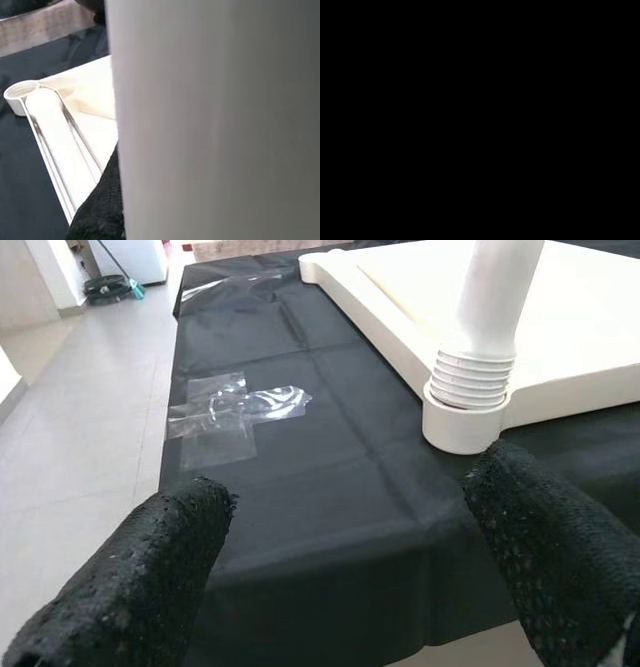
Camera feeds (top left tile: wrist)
- Which object has the greater depth, the white leg at (249, 112) or pixel (30, 163)? Answer in a sentence.
- Pixel (30, 163) is further.
- Which object lies further away from the lens, pixel (65, 119) or pixel (206, 4)? Answer in a sentence.
- It's pixel (65, 119).
- I'm trying to figure out if pixel (101, 204) or pixel (27, 170) is closer to the camera. Which? Answer in a sentence.
- It looks like pixel (101, 204) is nearer.
- From where this photo was taken, how far away is pixel (108, 216)? Answer in a sentence.
- That's 70 millimeters.
